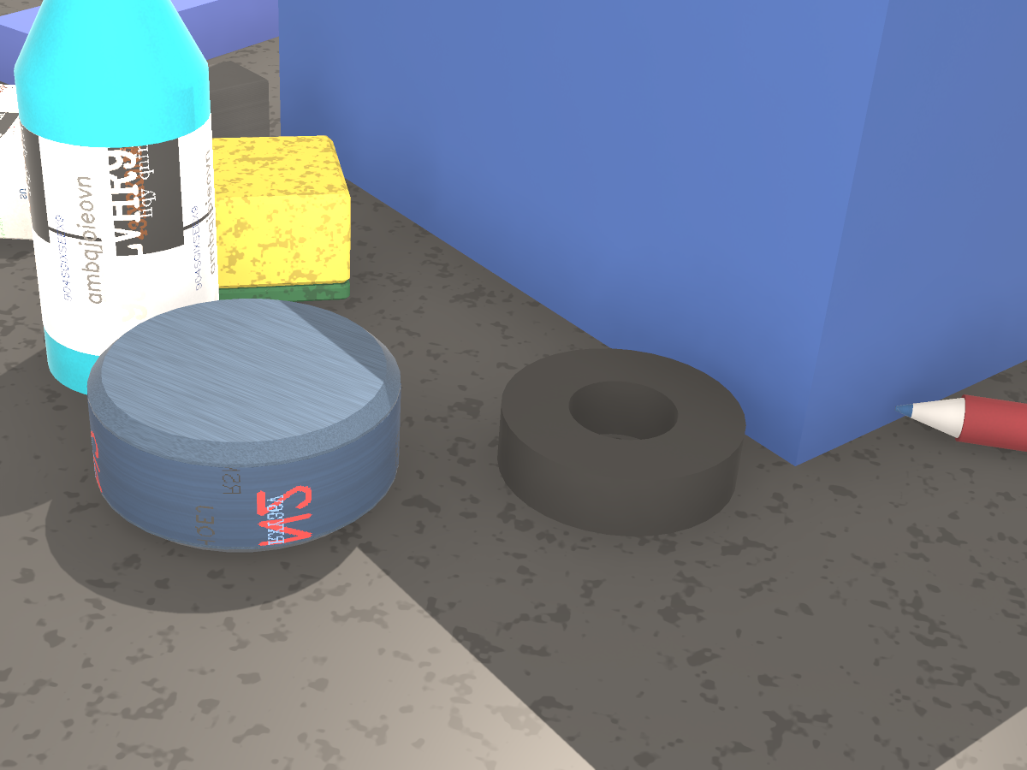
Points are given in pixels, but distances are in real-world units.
d(pixel (140, 114), pixel (186, 453))	4 inches
foreground pick, pixel (222, 156) vs the can at (245, 423)	The can at (245, 423)
pixel (92, 461) depth	16 inches
straight-line distance pixel (718, 85) to the can at (245, 423)	7 inches
depth at pixel (734, 56)	16 inches
pixel (222, 156) / pixel (92, 461) distance	6 inches
real distance pixel (620, 11) to pixel (734, 56)	2 inches
depth to pixel (718, 85)	16 inches
